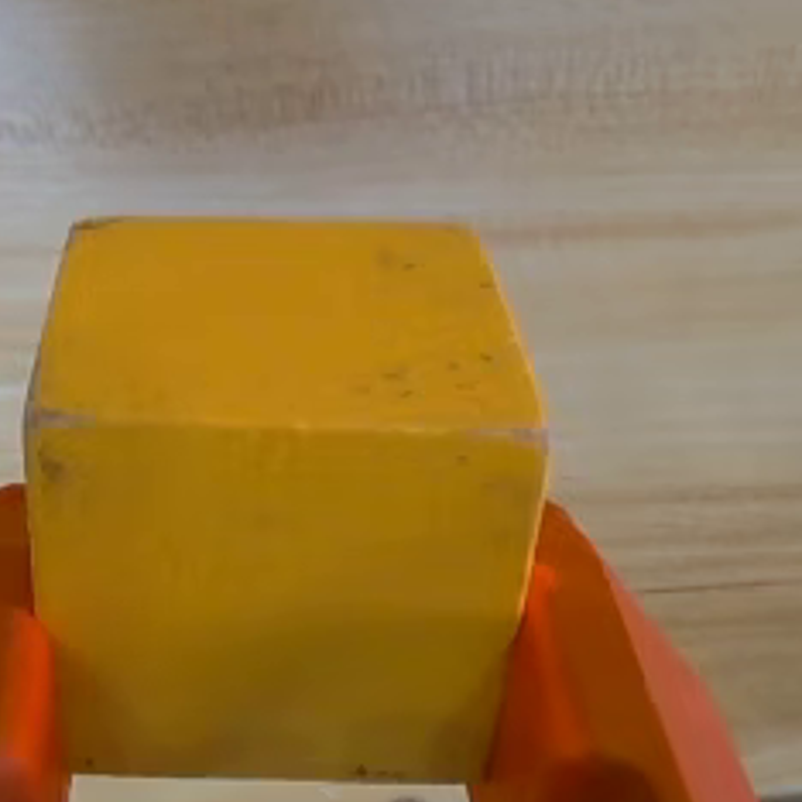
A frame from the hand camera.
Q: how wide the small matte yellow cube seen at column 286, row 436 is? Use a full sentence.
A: The real-world width of the small matte yellow cube seen at column 286, row 436 is close to 4.2 centimeters.
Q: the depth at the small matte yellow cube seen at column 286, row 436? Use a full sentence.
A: In this image, the depth of the small matte yellow cube seen at column 286, row 436 is roughly 10.8 centimeters.
